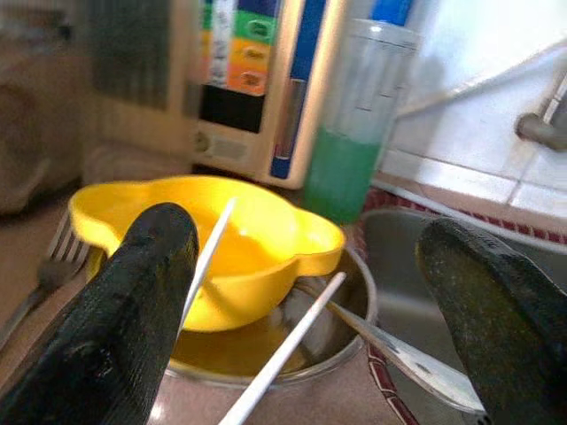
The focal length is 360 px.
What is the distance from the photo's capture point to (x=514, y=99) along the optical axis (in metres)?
0.448

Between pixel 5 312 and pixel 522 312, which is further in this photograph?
pixel 5 312

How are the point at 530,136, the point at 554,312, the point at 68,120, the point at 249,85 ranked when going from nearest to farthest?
the point at 554,312
the point at 68,120
the point at 249,85
the point at 530,136

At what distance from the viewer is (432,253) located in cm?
9.5

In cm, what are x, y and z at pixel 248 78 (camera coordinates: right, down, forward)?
(-3.3, -11.0, 29.8)

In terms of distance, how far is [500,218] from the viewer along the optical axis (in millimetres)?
461

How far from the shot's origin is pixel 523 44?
0.419 meters

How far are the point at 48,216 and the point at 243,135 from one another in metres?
0.163

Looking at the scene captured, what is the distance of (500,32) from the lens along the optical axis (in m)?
0.416

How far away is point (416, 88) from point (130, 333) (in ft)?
1.540

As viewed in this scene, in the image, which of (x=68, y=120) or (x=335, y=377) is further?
(x=68, y=120)

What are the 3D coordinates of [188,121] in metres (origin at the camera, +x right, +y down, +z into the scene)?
(-0.088, -0.079, 0.317)

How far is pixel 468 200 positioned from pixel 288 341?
1.385 feet

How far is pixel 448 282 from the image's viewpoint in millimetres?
88

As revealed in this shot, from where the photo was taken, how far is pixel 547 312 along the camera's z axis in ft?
0.205

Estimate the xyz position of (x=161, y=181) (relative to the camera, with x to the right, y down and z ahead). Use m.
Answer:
(-0.080, -0.019, 0.226)

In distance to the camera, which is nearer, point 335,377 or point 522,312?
point 522,312

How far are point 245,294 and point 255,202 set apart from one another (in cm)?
8.6

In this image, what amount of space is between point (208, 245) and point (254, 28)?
0.194 metres

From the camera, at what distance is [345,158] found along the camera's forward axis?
0.315 metres

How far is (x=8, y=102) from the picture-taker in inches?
8.24

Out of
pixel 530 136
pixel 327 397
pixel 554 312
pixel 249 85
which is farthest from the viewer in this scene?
pixel 530 136

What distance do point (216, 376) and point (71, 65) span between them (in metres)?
0.215
